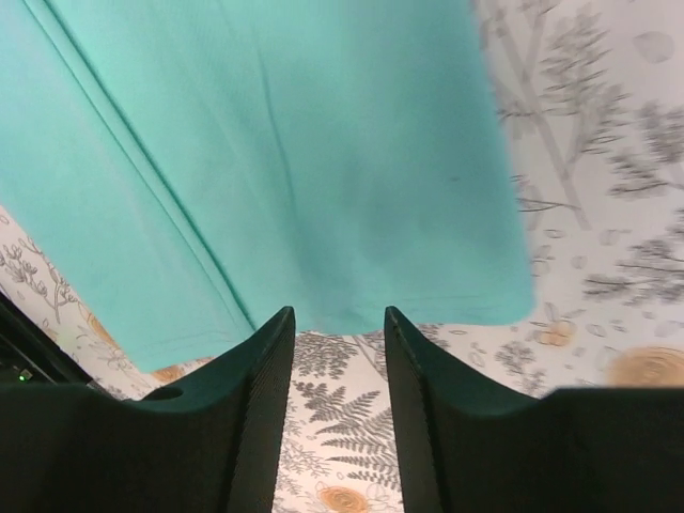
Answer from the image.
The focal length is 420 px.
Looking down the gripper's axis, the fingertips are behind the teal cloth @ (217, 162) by 7.2 cm.
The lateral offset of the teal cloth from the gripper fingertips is 5.5 cm left.
